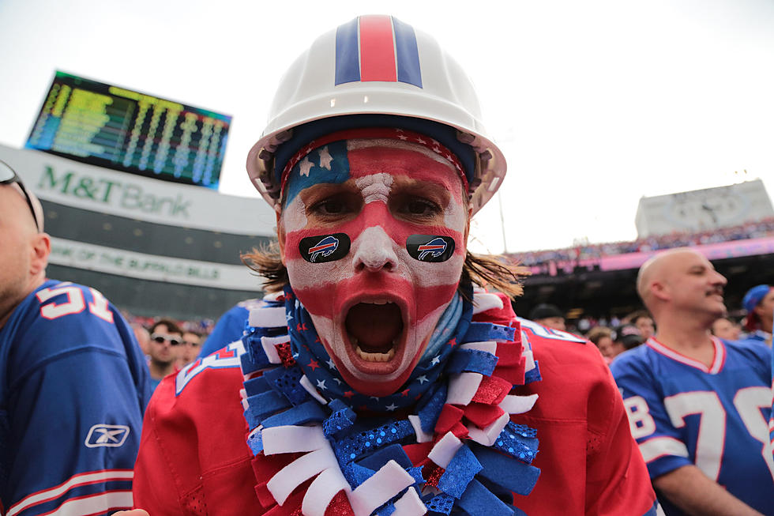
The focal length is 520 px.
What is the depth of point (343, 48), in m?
0.513
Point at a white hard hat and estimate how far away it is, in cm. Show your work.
Location: (375, 88)
Opposite edges: (276, 96), (479, 107)
Size in the image = √((479 - 276)² + (107 - 96)²) = 203 px
Physical size ≈ 20.0 cm
Depth = focal length × physical size / size in the image = 520 × 20.0 / 203 = 51.2 cm
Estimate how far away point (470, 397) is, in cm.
45.2
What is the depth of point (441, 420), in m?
0.447
